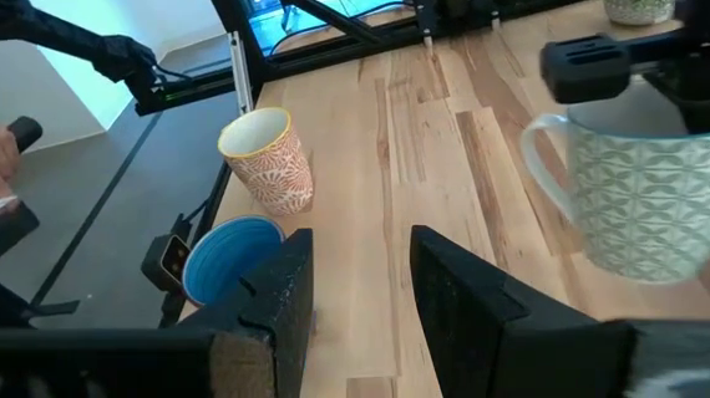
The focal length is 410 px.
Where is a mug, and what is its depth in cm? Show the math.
Pixel: (284, 169)
Opposite edges: (245, 114), (295, 213)
Apparent size = sqrt((295 - 245)**2 + (213 - 114)**2) = 111 px
Physical size ~ 12.8 cm
Distance from the camera = focal length * physical size / apparent size = 410 * 12.8 / 111 = 47.3 cm
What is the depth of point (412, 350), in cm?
32.0
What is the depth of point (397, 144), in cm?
50.9
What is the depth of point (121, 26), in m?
3.289
